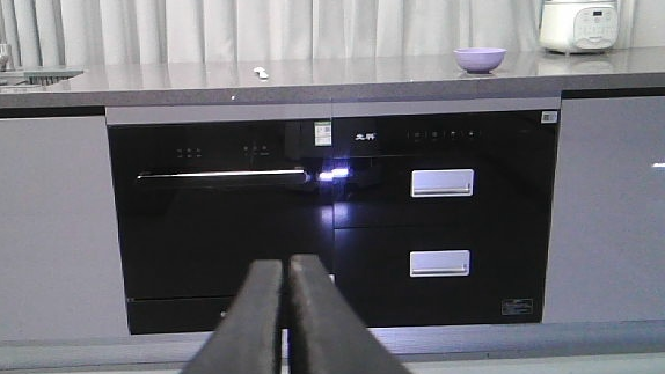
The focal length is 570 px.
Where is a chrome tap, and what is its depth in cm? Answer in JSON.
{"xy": [2, 52], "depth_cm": 189.7}
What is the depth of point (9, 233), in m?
1.548
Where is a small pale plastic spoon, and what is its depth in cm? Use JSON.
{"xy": [261, 73], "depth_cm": 164.9}
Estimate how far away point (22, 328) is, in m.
1.635
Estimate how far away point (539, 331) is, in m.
1.657
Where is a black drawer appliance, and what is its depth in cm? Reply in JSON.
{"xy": [441, 211], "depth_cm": 155.1}
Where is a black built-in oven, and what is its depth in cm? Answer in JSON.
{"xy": [213, 224], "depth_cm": 154.9}
